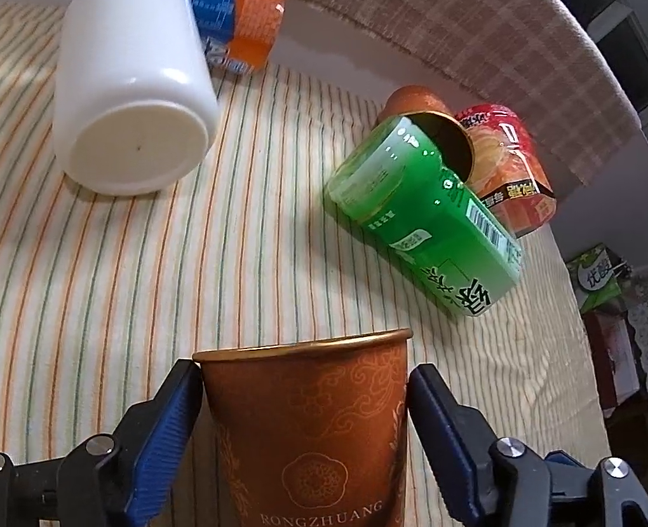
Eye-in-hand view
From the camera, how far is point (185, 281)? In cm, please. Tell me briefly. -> Its depth is about 17 centimetres.
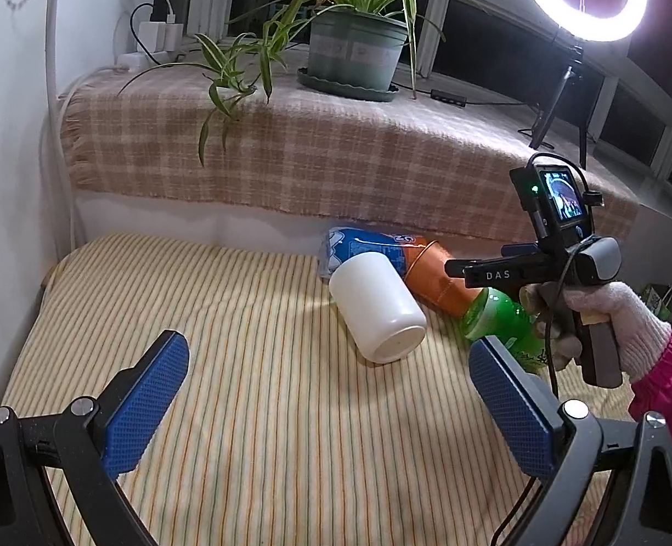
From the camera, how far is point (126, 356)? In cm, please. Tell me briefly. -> Its depth is about 28 centimetres.
